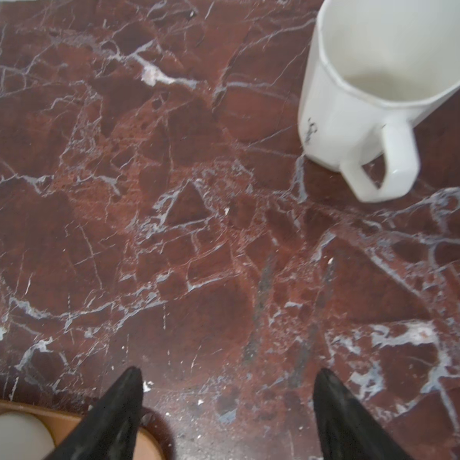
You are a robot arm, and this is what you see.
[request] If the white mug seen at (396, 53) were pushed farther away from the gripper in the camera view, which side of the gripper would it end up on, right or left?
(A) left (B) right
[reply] B
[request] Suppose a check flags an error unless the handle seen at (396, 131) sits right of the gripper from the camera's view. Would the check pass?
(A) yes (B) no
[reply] A
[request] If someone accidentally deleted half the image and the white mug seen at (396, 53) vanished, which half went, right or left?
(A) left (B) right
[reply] B
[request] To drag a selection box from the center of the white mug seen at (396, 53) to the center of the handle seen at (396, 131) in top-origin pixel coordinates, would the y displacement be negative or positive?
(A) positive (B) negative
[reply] A
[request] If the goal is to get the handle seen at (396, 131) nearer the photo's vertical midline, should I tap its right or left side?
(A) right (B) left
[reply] A
